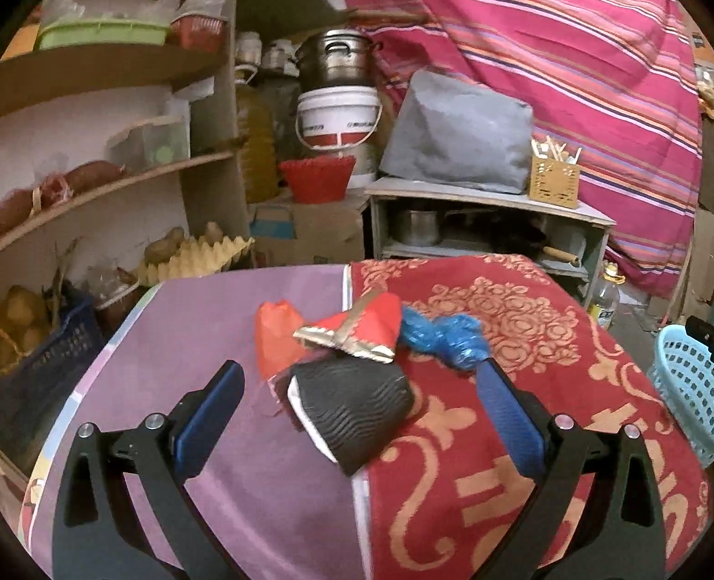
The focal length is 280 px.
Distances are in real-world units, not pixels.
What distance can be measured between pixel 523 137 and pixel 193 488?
0.970 m

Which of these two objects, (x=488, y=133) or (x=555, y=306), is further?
(x=488, y=133)

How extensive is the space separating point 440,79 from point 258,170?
65.9cm

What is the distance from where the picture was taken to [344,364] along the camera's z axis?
0.194m

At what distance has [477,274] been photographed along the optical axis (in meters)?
0.424

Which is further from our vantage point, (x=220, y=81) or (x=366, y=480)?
(x=220, y=81)

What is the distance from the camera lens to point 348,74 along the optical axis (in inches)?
29.27

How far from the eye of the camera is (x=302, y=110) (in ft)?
2.760

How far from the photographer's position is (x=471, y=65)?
767mm

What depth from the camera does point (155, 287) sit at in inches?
17.34

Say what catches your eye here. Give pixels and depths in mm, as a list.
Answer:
- black cup [353,409]: 173 mm

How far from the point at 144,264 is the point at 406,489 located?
32.88 inches

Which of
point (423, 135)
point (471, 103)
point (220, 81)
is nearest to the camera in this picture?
point (220, 81)

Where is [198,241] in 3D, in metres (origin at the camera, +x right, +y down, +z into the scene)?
(-0.492, -0.147, 0.776)

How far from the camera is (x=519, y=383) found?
0.233 metres

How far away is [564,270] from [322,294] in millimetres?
767

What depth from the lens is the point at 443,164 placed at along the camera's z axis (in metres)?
0.787

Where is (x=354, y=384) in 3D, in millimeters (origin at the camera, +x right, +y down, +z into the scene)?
(-2, 63, 182)
